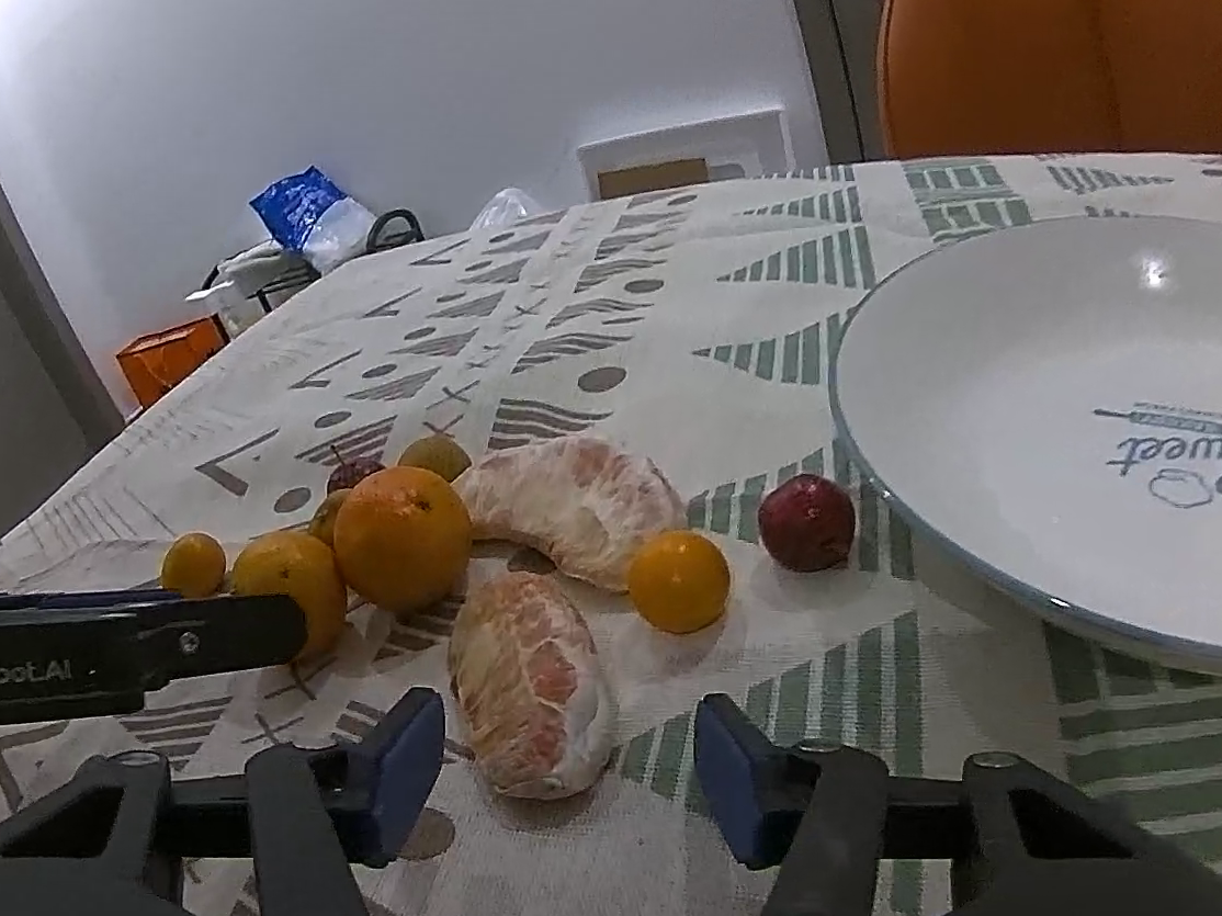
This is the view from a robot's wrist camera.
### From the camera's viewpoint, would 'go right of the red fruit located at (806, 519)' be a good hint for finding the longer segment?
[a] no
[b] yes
a

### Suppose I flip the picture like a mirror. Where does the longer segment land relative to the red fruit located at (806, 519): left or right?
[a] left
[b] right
b

